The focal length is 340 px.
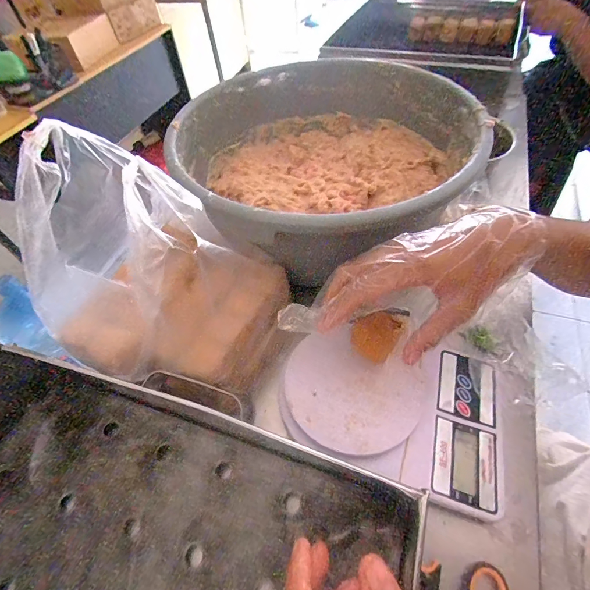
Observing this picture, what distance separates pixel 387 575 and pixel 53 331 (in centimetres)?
34.2

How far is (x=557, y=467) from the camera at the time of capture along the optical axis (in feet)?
1.338

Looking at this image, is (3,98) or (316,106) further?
(3,98)

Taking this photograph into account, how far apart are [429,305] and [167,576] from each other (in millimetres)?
309

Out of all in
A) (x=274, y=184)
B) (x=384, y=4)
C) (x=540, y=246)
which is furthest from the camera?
(x=384, y=4)

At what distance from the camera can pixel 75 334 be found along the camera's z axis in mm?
330

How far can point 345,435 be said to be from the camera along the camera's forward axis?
0.309 m

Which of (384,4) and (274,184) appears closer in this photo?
(274,184)

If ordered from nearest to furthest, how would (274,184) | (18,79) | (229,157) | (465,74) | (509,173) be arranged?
1. (274,184)
2. (229,157)
3. (509,173)
4. (465,74)
5. (18,79)

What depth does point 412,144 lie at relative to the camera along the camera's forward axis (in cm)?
50.4

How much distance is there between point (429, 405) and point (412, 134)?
40.3 cm

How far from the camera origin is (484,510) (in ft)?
0.920

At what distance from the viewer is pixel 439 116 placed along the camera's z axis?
467 mm

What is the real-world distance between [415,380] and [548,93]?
1150 millimetres

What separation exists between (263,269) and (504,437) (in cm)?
27.7

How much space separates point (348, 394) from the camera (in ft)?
1.085

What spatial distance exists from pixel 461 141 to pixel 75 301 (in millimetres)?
479

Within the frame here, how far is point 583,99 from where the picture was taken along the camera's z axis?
3.136ft

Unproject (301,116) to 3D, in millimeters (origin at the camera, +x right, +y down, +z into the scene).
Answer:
(10, -301, 565)

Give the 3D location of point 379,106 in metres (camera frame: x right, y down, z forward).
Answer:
(0.134, -0.300, 0.533)

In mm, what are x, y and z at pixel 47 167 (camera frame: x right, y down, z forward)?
(-210, -108, 285)

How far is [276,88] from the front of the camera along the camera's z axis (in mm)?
535

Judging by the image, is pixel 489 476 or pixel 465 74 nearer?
pixel 489 476
